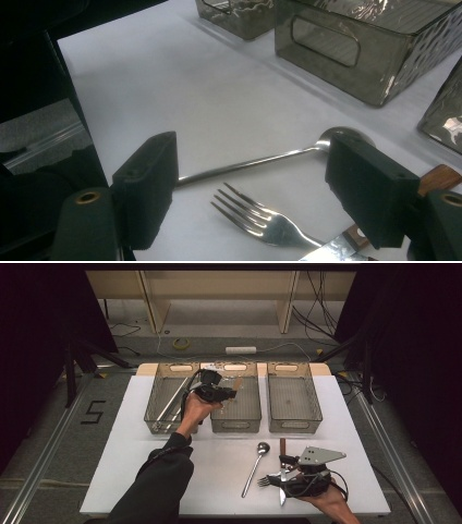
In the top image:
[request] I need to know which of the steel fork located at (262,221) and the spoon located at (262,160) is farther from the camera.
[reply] spoon
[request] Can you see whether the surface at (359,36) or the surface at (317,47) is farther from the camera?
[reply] surface at (317,47)
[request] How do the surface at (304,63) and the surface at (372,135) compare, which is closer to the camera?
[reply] surface at (372,135)
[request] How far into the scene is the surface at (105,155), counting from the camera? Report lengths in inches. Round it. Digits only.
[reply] 9
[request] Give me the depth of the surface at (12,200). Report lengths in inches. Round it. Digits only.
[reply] 9
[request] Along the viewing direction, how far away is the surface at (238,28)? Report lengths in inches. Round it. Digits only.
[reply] 14
